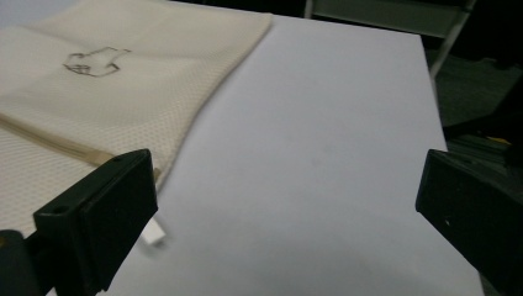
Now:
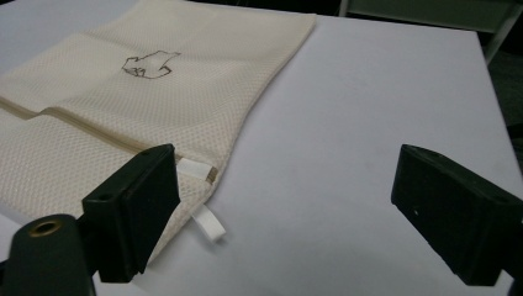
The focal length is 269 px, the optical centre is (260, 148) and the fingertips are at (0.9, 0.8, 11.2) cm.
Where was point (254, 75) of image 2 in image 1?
[206, 74]
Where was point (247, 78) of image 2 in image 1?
[198, 76]
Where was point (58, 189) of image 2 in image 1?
out of view
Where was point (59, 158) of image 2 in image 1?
out of view
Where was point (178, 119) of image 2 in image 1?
[120, 118]
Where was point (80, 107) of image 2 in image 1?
[9, 107]
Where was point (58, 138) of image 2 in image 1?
out of view
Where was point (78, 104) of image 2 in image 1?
[7, 103]
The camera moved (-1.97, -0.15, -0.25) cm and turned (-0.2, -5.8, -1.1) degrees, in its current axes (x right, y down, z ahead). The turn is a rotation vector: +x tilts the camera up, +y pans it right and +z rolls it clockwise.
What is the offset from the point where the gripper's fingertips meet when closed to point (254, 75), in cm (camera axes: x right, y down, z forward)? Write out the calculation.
Match in image 1: (206, 74)
Lens distortion: small
Without the rotation = (206, 74) rotated by (0.2, 5.8, 1.1) degrees = (235, 73)
Shift in x = 235 - 254 = -19 px
Pixels from centre = 235 - 260 = -25 px
Depth = (focal length * move right - pixels from centre * move ahead) / shift = (269 * (-1.97) - (-25) * (-0.25)) / (-19) = (-529.93 - 6.25) / (-19) = -536.18 / (-19) = 28.2 cm
Right of the camera = (x - centre x) * depth / focal length = (254 - 260) * 28.2 / 269 = -0.6 cm
Down from the camera = (y - centre y) * depth / focal length = (75 - 148) * 28.2 / 269 = -7.7 cm
Offset = (right, down, depth) - fingertips = (-0.6, -7.7, 28.2) - (0.9, 0.8, 11.2) = (-1.5, -8.5, 17.0) cm
Would the fingertips close on that exact spot? no
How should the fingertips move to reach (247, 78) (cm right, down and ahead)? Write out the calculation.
Match in image 1: (198, 76)
Lens distortion: small
Without the rotation = (198, 76) rotated by (0.2, 5.8, 1.1) degrees = (227, 75)
Shift in x = 227 - 247 = -20 px
Pixels from centre = 227 - 260 = -33 px
Depth = (focal length * move right - pixels from centre * move ahead) / shift = (269 * (-1.97) - (-33) * (-0.25)) / (-20) = (-529.93 - 8.25) / (-20) = -538.18 / (-20) = 26.9 cm
Right of the camera = (x - centre x) * depth / focal length = (247 - 260) * 26.9 / 269 = -1.3 cm
Down from the camera = (y - centre y) * depth / focal length = (78 - 148) * 26.9 / 269 = -7.0 cm
Offset = (right, down, depth) - fingertips = (-1.3, -7.0, 26.9) - (0.9, 0.8, 11.2) = (-2.2, -7.8, 15.7) cm
Would the fingertips close on that exact spot? no
